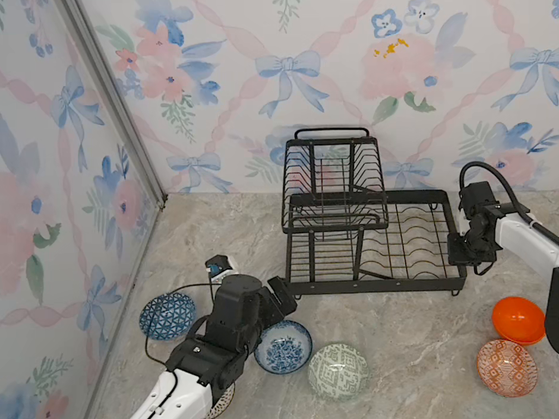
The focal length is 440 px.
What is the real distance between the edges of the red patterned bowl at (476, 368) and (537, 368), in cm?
11.8
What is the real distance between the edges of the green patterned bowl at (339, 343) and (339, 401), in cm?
11.0
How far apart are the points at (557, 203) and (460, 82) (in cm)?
45.8
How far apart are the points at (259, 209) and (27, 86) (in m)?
0.571
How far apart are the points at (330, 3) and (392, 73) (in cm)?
19.9
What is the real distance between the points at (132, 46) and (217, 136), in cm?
26.6
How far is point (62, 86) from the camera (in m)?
0.859
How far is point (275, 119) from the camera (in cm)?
107.4
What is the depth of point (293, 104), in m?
1.045
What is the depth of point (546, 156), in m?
1.153
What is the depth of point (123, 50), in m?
0.940
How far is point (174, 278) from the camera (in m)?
1.062
